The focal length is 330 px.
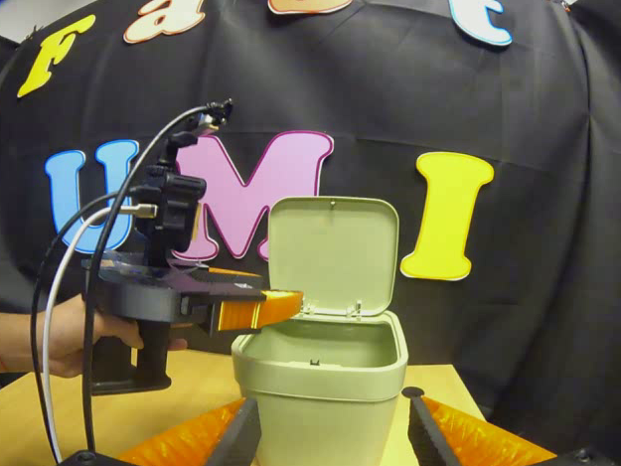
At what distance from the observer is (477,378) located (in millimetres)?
665

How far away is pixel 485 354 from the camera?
2.139ft

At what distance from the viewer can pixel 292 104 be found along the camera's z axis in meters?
0.588

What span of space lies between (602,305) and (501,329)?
26.8 centimetres

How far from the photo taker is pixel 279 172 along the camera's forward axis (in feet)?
2.007

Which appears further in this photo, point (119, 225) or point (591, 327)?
point (119, 225)

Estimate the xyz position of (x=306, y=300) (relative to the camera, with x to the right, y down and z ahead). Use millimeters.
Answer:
(-7, 117, 479)

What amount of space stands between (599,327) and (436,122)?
609mm

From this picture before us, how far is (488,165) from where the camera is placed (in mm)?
560

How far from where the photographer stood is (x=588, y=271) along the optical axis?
496mm

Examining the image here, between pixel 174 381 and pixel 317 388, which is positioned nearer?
pixel 317 388

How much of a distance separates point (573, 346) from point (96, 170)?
3.957 ft

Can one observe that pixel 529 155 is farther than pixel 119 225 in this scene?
No

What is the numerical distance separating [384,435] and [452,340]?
45.6 centimetres

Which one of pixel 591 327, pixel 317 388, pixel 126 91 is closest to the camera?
pixel 317 388

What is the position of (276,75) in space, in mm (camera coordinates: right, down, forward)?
(-75, -371, 579)

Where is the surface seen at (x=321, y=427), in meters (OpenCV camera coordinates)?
(0.008, 0.240, 0.289)

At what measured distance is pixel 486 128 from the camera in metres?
0.548

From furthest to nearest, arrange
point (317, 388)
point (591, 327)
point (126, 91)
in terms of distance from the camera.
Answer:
point (126, 91), point (591, 327), point (317, 388)

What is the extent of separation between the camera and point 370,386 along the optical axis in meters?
0.273

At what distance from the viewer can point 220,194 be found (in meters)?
0.630

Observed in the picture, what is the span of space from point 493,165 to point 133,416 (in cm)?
94.1

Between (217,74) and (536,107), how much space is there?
689 millimetres
